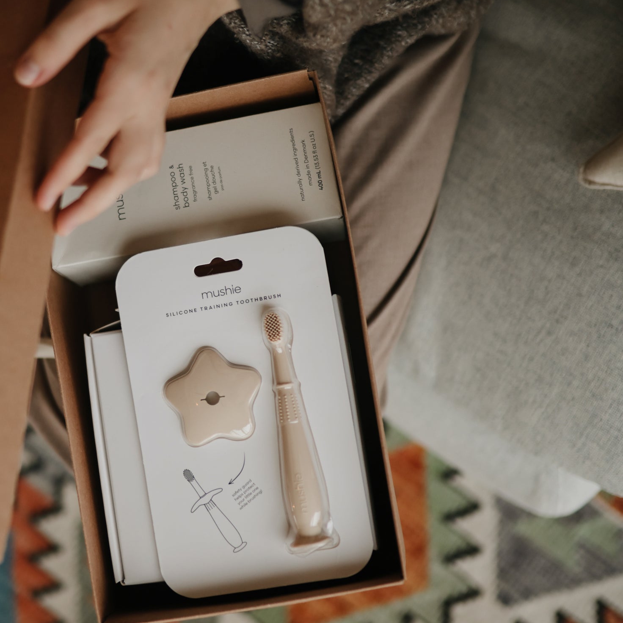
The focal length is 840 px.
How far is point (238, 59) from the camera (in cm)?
50.9
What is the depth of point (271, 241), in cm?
46.7
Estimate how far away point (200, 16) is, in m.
0.409
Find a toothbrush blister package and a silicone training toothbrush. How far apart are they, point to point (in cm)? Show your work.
Toothbrush blister package: at (243, 414), depth ≈ 46.4 cm
Silicone training toothbrush: at (297, 447), depth ≈ 45.6 cm
Gap in the image plane ≈ 3.3 cm
Depth gap = 46.4 - 45.6 = 0.8 cm
Distance = √(gap in the image plane² + depth gap²) = √(3.3² + 0.8²) = 3.4 cm
